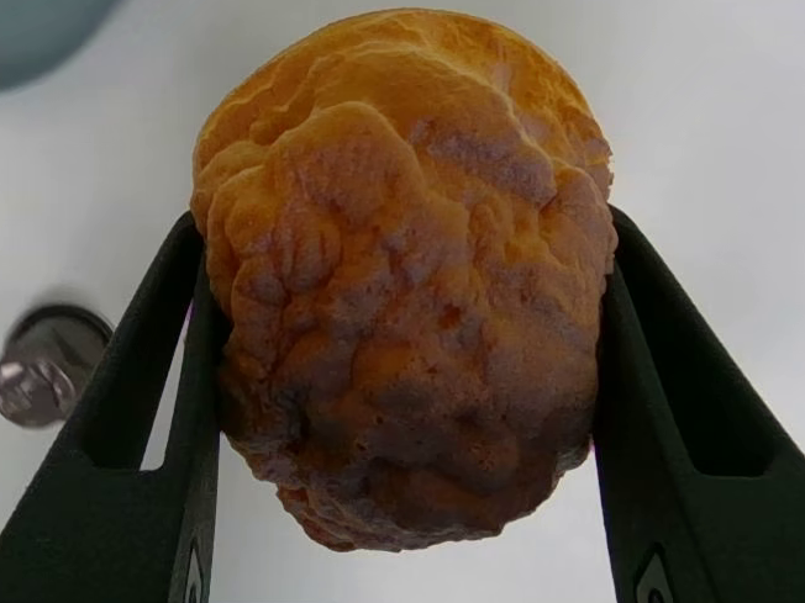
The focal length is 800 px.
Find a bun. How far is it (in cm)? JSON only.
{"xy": [403, 152], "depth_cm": 9.6}
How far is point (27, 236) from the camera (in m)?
0.231
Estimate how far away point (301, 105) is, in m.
0.109
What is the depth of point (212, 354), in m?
0.103
